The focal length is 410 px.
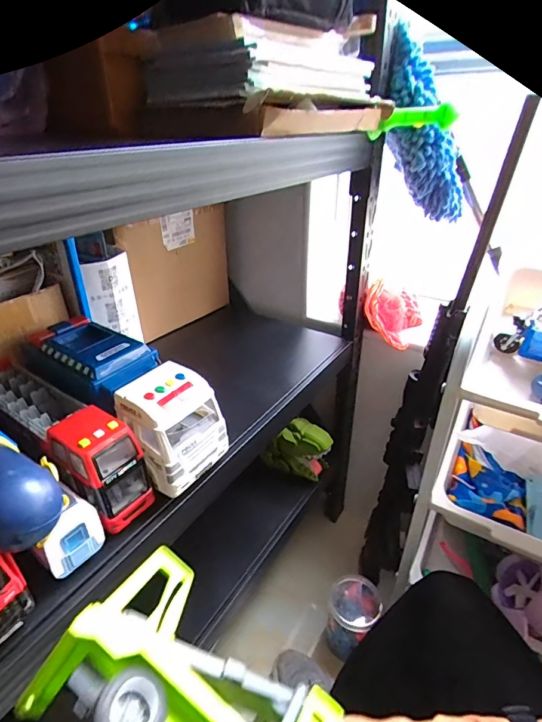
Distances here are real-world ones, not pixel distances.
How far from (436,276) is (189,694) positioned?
785 millimetres

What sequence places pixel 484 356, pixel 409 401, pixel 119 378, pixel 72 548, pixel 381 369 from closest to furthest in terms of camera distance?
pixel 72 548 < pixel 119 378 < pixel 484 356 < pixel 409 401 < pixel 381 369

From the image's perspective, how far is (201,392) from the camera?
466mm

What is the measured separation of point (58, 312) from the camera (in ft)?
1.91

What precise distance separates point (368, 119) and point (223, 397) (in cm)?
54.8

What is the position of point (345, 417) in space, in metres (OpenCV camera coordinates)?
(0.164, 0.125, 0.902)

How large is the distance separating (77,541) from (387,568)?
61.9 cm

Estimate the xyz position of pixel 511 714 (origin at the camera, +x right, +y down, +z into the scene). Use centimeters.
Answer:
(19.3, 28.3, 32.7)

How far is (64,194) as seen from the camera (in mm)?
514

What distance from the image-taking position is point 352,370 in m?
0.84

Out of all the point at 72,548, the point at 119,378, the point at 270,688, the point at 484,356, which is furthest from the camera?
the point at 484,356

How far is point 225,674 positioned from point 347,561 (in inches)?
31.30

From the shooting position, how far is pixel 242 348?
2.942 feet

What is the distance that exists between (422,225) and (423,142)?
0.20m

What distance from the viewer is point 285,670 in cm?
73.3

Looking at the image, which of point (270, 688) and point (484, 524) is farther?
point (484, 524)

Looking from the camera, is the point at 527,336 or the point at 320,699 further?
the point at 527,336

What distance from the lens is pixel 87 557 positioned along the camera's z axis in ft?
1.27

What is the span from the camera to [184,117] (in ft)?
1.59

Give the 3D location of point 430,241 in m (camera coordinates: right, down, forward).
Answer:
(0.305, -0.228, 0.783)

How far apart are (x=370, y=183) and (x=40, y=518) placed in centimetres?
62.1

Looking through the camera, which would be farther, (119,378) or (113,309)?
(113,309)

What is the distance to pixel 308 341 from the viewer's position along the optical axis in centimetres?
84.7
